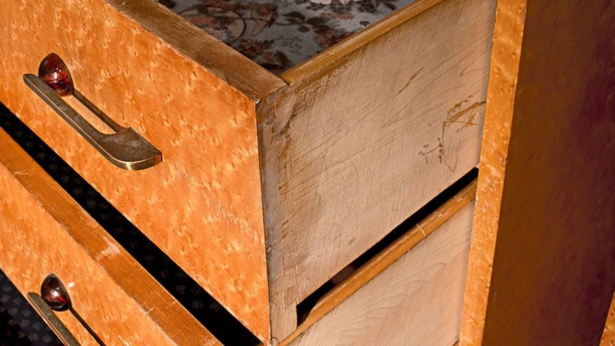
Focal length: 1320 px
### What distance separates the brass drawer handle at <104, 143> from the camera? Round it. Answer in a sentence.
Judging by eye, the brass drawer handle at <104, 143> is 90 centimetres from the camera.

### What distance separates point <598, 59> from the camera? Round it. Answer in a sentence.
Judging by eye, point <598, 59> is 96 centimetres from the camera.

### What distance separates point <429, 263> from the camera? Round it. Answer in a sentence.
Judging by eye, point <429, 263> is 101 centimetres from the camera.

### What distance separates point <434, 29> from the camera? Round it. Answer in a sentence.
Judging by eye, point <434, 29> is 87 centimetres from the camera.

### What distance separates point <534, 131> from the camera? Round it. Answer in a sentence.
Judging by eye, point <534, 131> is 94 centimetres from the camera.

